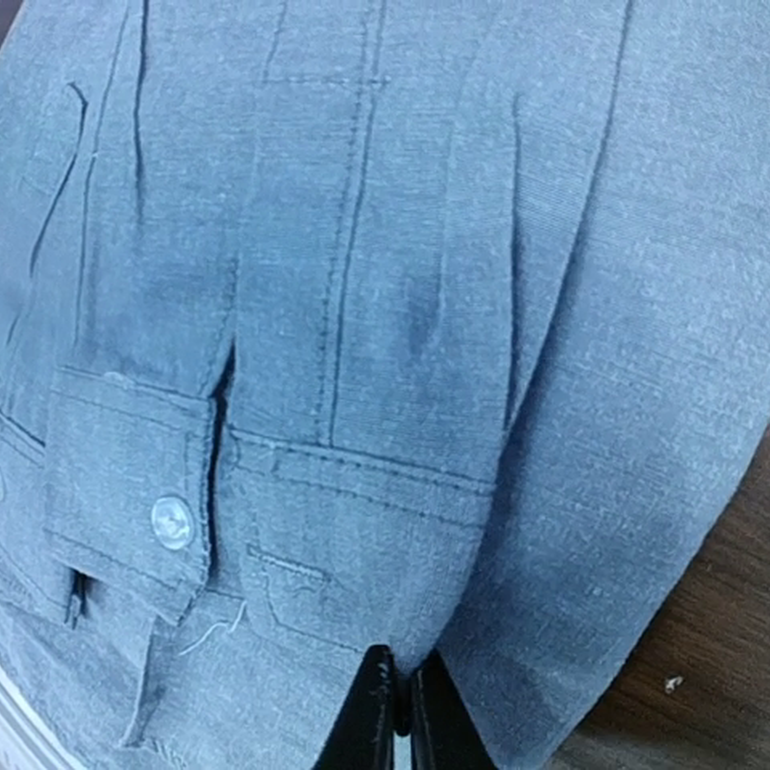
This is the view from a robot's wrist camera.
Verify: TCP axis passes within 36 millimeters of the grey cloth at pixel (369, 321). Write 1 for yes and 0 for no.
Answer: 0
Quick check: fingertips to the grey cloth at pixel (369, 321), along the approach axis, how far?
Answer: 0.022 meters
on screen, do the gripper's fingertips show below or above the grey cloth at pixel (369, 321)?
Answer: below
